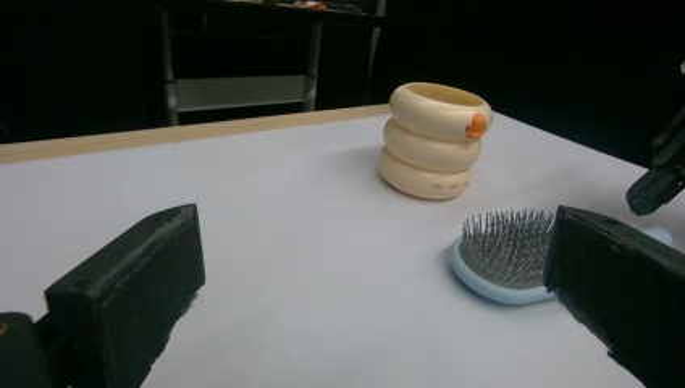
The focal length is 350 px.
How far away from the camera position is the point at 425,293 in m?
0.25

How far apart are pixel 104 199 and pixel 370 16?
133.1cm

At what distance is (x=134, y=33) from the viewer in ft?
3.80

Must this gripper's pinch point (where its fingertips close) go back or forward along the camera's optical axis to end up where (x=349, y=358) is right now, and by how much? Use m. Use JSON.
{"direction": "forward", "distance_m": 0.085}

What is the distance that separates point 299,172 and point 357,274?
6.16 inches

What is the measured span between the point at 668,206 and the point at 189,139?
59.5 centimetres

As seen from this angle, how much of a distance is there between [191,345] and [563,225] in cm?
18.9

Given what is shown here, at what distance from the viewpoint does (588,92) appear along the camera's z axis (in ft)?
3.80

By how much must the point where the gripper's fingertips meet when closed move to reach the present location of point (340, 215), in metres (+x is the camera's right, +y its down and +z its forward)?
(-0.012, 0.012, 0.206)

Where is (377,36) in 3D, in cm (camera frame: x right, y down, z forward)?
(18.2, -83.5, 185.2)

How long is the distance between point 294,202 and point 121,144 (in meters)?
0.22

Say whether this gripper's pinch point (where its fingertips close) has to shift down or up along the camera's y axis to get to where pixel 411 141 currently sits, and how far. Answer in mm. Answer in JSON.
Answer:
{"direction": "up", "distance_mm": 58}

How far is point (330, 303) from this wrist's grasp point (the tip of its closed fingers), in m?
0.14

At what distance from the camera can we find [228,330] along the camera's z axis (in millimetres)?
202

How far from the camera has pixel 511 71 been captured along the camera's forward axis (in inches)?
53.00

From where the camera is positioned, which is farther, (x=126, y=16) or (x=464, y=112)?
(x=126, y=16)

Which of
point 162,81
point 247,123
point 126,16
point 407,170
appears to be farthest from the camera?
point 162,81

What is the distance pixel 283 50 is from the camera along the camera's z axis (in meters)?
1.80

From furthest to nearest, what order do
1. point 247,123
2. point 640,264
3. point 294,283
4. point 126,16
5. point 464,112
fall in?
point 126,16
point 247,123
point 464,112
point 294,283
point 640,264

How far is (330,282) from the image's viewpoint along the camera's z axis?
0.25 m

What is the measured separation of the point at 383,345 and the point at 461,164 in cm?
19.9

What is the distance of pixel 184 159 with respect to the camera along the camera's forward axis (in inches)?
14.44

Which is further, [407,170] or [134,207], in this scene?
[407,170]

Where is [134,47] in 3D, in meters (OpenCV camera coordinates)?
(-0.704, -0.496, 1.178)

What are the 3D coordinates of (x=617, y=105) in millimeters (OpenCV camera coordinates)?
(873, -280, 1103)

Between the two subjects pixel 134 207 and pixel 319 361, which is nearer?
pixel 319 361

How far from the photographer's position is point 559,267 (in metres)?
0.09
